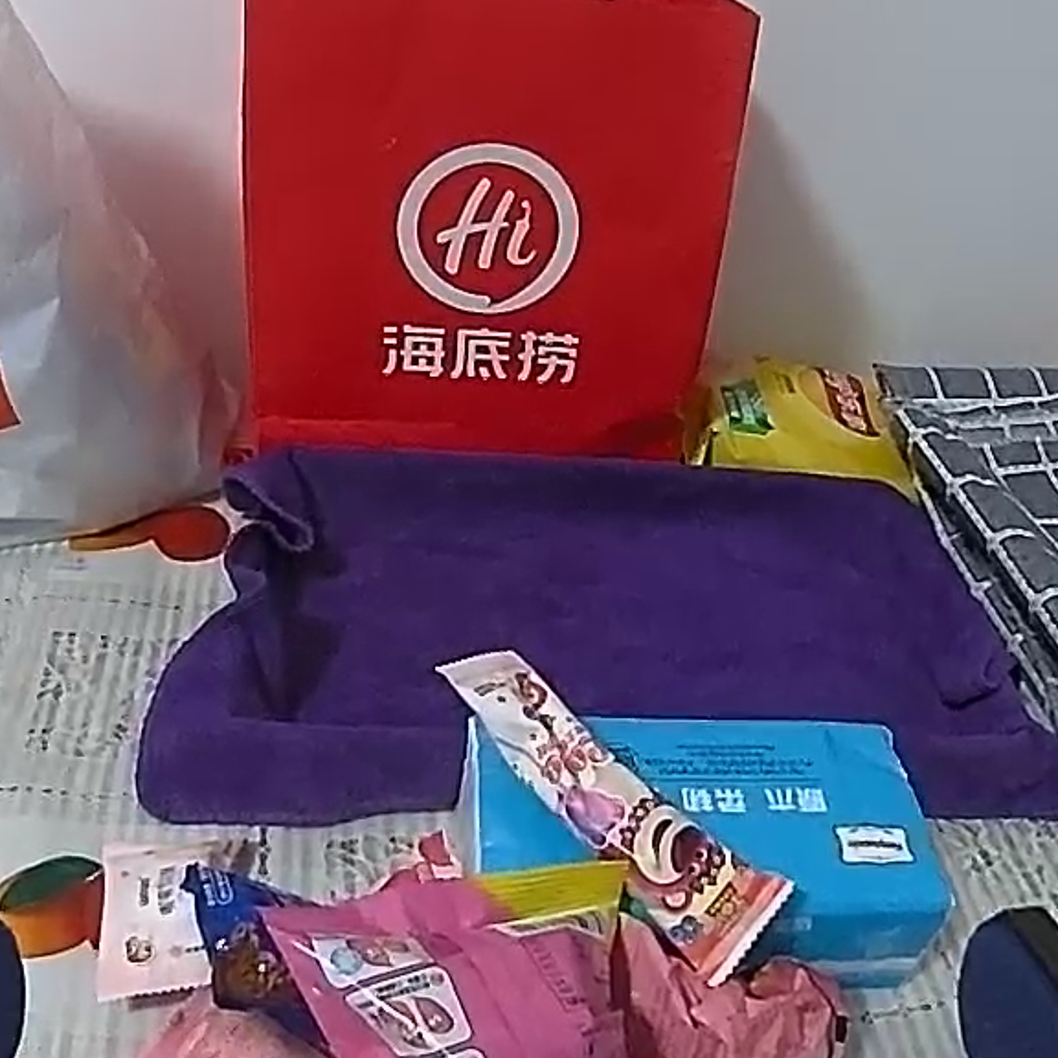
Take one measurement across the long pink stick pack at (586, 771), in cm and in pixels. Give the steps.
Real span ≈ 12.2 cm
Edges: (473, 658), (755, 940)
Span in pixels = √((755 - 473)² + (940 - 658)²) = 399 px
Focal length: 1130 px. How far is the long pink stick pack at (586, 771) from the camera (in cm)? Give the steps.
Depth = focal length × real span / span in pixels = 1130 × 12.2 / 399 = 34.6 cm
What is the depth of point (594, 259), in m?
0.518
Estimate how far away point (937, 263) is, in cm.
67.2
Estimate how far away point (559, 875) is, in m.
0.306
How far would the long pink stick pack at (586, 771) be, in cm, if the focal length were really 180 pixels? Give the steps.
Depth = focal length × real span / span in pixels = 180 × 12.2 / 399 = 5.5 cm
